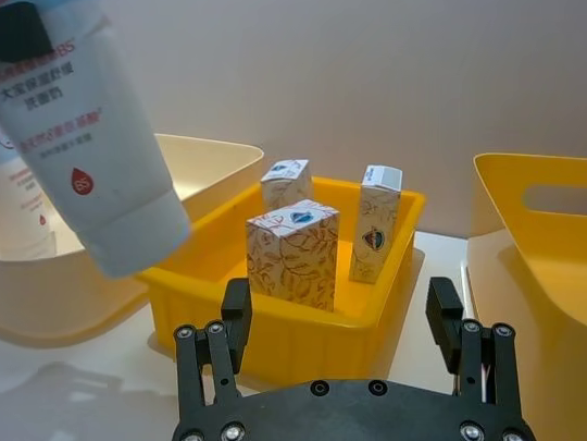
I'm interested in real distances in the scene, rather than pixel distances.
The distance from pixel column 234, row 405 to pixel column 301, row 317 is 134 millimeters.
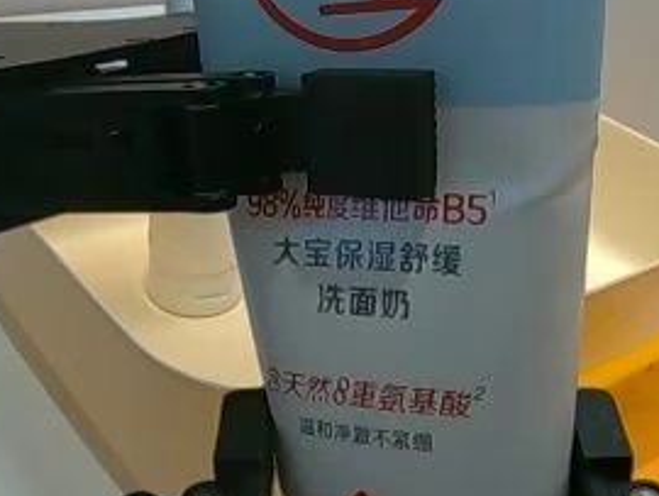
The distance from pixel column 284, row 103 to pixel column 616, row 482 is 80 millimeters.
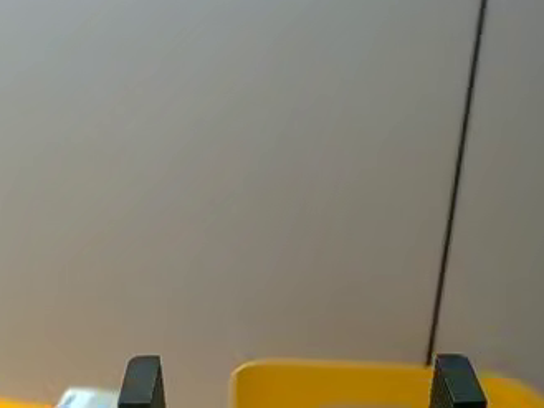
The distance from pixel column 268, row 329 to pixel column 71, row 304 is 148 millimeters.
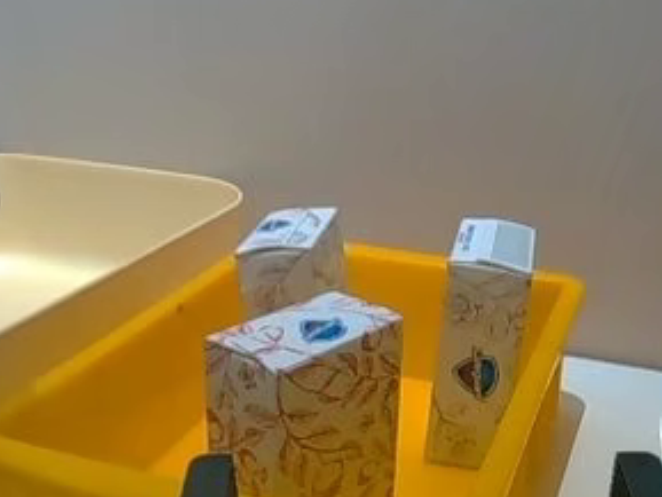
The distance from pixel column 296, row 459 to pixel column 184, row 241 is 214 millimeters.
